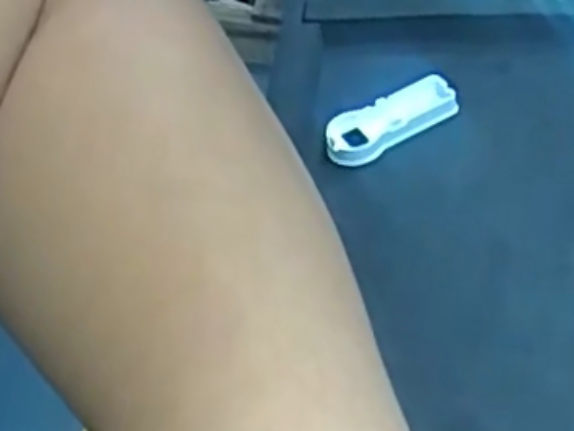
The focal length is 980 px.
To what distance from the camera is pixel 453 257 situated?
35.9cm

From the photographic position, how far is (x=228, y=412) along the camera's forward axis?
0.229m

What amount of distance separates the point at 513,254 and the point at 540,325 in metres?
0.039

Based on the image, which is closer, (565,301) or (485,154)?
(565,301)

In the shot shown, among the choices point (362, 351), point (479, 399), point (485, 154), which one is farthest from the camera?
point (485, 154)

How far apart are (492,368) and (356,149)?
0.115 meters

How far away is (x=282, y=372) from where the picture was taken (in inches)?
9.20

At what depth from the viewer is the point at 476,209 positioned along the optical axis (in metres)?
0.372

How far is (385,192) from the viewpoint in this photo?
1.273ft

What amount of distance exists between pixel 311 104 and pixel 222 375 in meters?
0.190

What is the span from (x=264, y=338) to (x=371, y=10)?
0.237m

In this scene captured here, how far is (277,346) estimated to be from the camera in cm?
23.8

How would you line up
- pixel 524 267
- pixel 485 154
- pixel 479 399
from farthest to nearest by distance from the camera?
pixel 485 154
pixel 524 267
pixel 479 399

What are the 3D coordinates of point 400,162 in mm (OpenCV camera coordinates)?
(46, -22, 394)

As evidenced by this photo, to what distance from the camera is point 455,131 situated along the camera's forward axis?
0.397m

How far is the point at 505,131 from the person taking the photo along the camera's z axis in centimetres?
39.6

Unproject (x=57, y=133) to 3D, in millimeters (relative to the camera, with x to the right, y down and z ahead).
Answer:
(-60, -22, 262)

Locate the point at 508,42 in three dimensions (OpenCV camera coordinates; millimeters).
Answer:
(95, -74, 417)

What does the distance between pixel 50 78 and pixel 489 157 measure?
0.189 meters

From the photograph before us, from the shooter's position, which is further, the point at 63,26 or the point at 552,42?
the point at 552,42

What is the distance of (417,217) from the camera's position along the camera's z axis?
375 mm

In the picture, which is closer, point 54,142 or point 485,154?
point 54,142

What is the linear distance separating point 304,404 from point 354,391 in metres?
0.016
